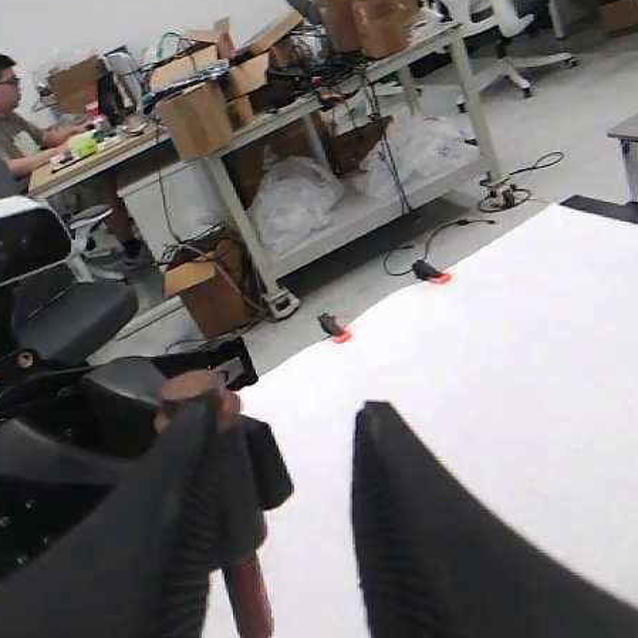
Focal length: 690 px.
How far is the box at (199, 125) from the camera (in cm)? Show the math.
Actual size ≈ 22.3 cm
Edge pixels: (185, 92), (211, 151)
Size in pixels = √((211 - 185)² + (151 - 92)²) = 64 px
Distance from the camera = focal length × actual size / size in pixels = 690 × 22.3 / 64 = 240.4 cm
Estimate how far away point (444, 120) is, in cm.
305.8
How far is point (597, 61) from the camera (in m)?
4.02
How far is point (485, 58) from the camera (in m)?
4.71
